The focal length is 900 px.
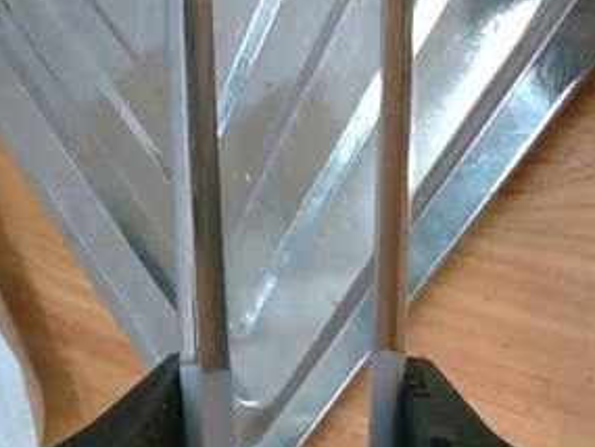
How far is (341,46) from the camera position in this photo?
0.229 meters

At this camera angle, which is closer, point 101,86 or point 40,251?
point 101,86

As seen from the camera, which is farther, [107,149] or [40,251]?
[40,251]

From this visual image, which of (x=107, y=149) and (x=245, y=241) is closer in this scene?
(x=245, y=241)

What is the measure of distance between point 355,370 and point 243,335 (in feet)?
0.187

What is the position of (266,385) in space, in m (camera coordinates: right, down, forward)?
(-0.010, 0.052, 0.289)

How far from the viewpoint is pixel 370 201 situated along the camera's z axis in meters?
0.232

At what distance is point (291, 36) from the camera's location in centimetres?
24.1

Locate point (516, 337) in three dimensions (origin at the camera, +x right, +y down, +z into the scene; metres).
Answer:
(0.052, 0.027, 0.209)

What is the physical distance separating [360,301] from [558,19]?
9.5 centimetres

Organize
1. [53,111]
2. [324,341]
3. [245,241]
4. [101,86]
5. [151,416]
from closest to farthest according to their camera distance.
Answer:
1. [151,416]
2. [324,341]
3. [245,241]
4. [101,86]
5. [53,111]

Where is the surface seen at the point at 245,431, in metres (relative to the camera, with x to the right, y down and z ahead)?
(-0.017, 0.069, 0.298)

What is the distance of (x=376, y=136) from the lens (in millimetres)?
226

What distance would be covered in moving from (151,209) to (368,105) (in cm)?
11.9

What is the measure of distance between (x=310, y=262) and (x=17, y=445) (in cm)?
24.5

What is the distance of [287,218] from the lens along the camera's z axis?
0.856 ft

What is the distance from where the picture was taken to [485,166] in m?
0.193

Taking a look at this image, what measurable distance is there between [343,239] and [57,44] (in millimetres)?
154

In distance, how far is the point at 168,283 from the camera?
31.9cm

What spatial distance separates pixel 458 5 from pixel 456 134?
0.029 metres

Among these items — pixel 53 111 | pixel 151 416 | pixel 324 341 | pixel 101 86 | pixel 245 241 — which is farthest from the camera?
pixel 53 111

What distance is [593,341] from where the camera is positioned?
0.193 m

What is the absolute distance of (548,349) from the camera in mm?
203
